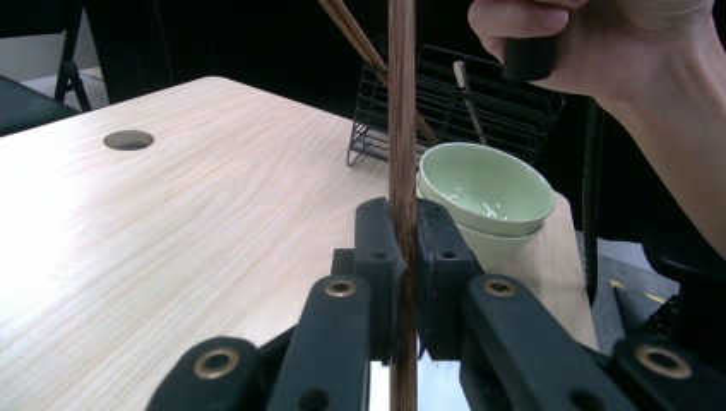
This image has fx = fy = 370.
The long brown chopstick located at (399, 103) appears at a camera distance of 10 cm.
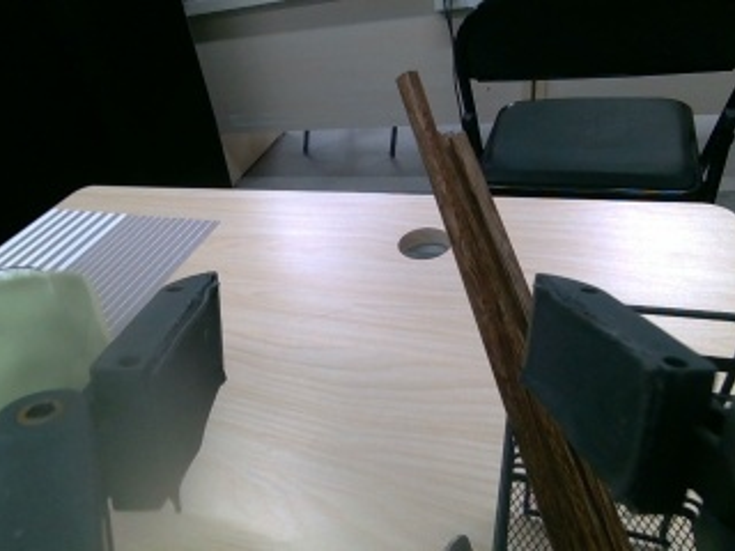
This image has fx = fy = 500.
Point (334, 432) appears at a camera distance of 33 cm.
